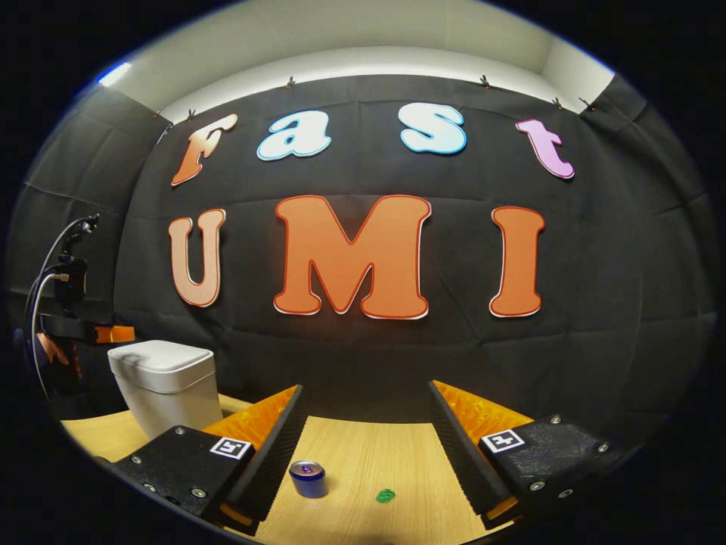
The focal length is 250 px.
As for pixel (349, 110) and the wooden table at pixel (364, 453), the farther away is pixel (349, 110).
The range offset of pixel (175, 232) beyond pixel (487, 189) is 7.6 centimetres.
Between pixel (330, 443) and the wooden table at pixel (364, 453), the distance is 9.4 centimetres.
